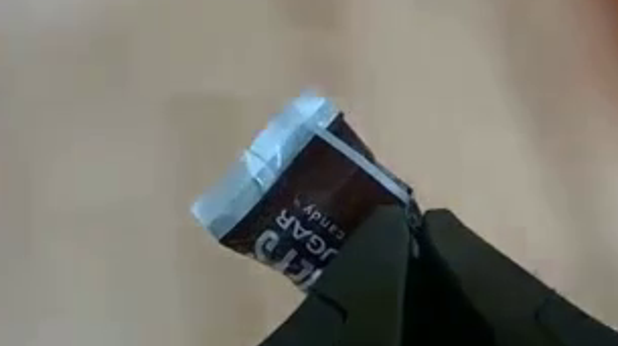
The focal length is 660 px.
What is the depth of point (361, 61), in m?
0.293
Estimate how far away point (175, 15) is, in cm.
27.3
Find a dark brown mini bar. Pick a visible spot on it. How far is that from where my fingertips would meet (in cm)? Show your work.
Where the fingertips would meet: at (427, 247), depth ≈ 10.9 cm
Dark brown mini bar: at (298, 203), depth ≈ 10.6 cm
Ahead = object depth - fingertip depth = 10.6 - 10.9 = -0.3 cm
Right of the fingertips ≈ -2.1 cm
Down from the fingertips ≈ -0.8 cm
Total distance = √(ahead² + right² + down²) = √((-0.3)² + (-2.1)² + (-0.8)²) = 2.3 cm
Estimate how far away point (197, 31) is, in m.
0.273
